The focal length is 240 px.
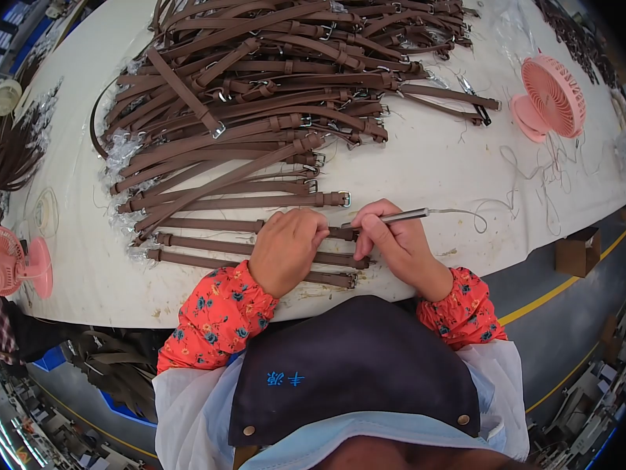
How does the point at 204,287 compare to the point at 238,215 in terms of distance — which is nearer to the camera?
the point at 204,287

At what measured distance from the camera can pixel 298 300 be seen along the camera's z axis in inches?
13.24

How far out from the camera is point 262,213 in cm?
33.4

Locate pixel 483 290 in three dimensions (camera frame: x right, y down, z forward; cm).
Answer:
(24.2, 7.7, 26.8)

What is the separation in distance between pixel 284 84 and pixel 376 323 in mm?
330

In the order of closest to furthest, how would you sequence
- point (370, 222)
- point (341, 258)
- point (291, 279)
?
point (370, 222) < point (291, 279) < point (341, 258)

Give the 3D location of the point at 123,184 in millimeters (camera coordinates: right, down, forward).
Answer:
(-316, -87, 303)

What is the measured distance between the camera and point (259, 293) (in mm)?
271

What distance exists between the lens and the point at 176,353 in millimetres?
264

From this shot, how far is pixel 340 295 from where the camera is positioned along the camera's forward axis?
0.34 meters

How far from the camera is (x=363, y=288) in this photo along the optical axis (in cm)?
33.6

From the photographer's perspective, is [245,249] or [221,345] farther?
[245,249]

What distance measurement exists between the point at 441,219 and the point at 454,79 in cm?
25.7

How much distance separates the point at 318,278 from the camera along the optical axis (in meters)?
0.33

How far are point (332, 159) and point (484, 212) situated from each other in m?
0.26

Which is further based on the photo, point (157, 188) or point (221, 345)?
point (157, 188)

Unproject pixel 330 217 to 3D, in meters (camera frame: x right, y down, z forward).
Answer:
(0.024, -0.024, 0.330)

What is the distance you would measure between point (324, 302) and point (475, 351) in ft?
0.78

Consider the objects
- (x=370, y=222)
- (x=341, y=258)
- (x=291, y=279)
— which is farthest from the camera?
(x=341, y=258)

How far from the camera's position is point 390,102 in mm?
317

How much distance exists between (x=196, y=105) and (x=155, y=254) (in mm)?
241

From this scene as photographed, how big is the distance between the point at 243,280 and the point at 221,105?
9.65 inches

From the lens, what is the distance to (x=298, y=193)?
1.050 feet
